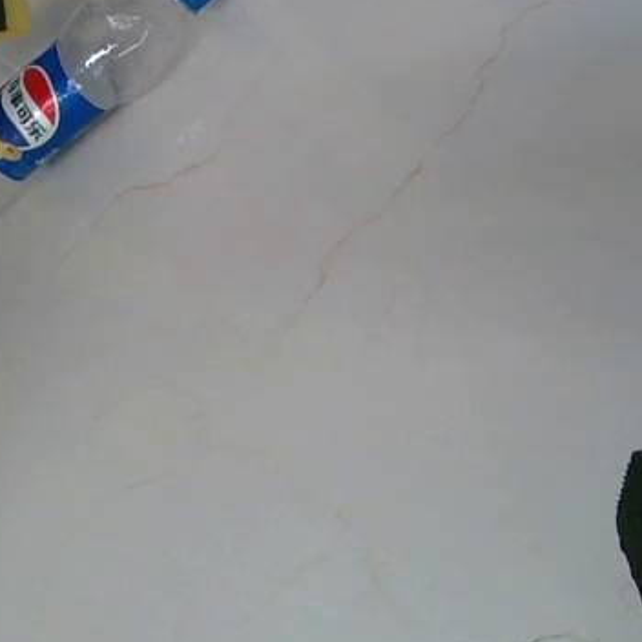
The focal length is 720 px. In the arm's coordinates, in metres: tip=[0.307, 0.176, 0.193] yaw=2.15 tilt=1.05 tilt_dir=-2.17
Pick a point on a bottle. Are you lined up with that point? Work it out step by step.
Bottle: pixel (115, 48)
Going straight down, the gripper lands at: (581, 538)
Offset right in the picture: about -0.199 m
Offset up in the picture: about 0.264 m
Picture right, in the arm's axes = (cos(yaw), sin(yaw)) = (cos(2.15), sin(2.15)) = (-0.547, 0.837)
Picture up, in the arm's axes = (-sin(yaw), cos(yaw)) = (-0.837, -0.547)
Move = offset right * picture right + offset up * picture up = -0.199 * (-0.547, 0.837) + 0.264 * (-0.837, -0.547) = (-0.112, -0.311) m
New position = tip + move = (0.307, 0.176) + (-0.112, -0.311) = (0.195, -0.135) m
Distance to move = sqrt((-0.112)^2 + (-0.311)^2) = 0.331 m
Lined up (within 0.02 m)? 0.331 >= 0.02, so no
